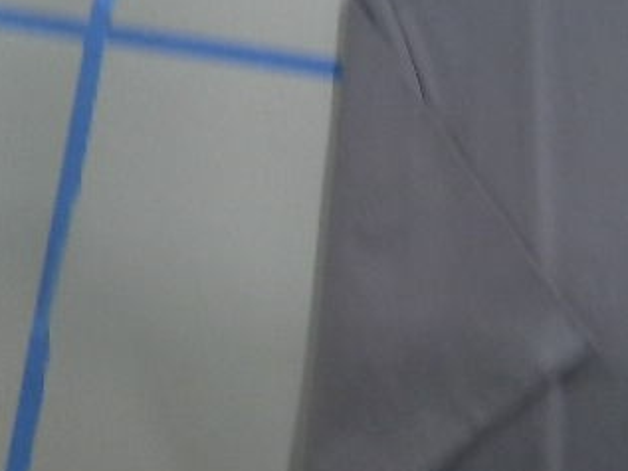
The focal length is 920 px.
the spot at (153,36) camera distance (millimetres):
443
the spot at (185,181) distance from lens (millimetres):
427
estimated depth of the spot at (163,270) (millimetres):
417
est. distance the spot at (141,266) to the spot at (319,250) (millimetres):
79
